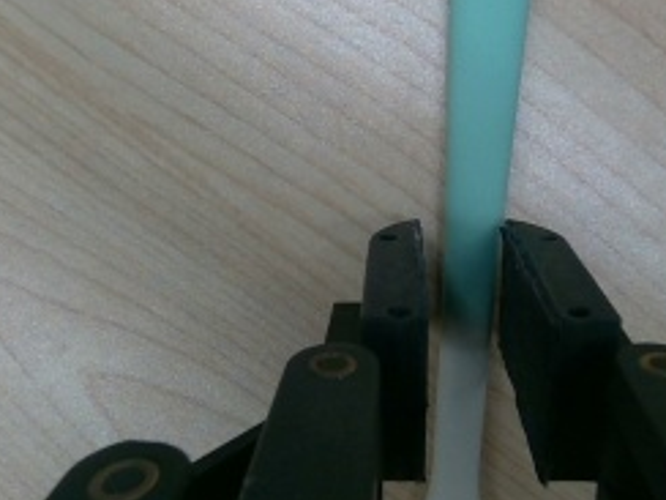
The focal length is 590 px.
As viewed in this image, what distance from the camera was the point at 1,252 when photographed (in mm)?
124

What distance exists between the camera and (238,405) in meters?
0.12

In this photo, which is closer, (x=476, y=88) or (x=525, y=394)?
(x=525, y=394)

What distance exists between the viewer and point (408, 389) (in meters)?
0.07

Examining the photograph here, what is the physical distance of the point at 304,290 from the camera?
0.12 meters

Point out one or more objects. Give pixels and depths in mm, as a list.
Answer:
- teal strip (489,80): 103 mm

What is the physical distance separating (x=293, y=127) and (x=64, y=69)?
4.4 centimetres

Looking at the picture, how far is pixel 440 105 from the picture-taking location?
11.0cm

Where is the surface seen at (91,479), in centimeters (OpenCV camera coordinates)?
(-2.3, 2.2, 6.1)

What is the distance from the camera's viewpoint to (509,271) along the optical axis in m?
0.09

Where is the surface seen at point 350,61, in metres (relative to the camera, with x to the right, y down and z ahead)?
(0.004, -0.035, 0.110)

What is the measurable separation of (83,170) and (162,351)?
38 millimetres

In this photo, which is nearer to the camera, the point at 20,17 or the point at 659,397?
the point at 659,397

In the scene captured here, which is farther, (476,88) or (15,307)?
(15,307)

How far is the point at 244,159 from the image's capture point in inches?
4.55

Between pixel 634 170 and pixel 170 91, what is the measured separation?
0.293 feet

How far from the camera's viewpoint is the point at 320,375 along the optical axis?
0.07 m
